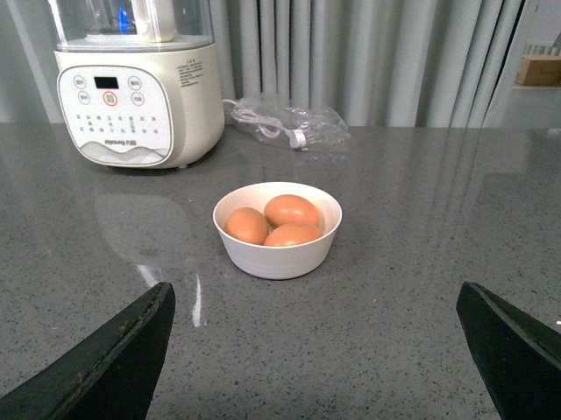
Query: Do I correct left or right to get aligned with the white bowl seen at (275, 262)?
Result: Left
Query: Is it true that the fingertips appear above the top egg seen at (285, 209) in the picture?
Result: No
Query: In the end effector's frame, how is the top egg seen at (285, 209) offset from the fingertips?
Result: 5 millimetres left, then 100 millimetres down, then 228 millimetres forward
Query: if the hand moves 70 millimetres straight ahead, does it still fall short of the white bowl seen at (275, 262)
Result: Yes
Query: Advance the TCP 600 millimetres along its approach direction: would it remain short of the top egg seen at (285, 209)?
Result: No
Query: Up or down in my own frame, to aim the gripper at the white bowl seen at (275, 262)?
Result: Down
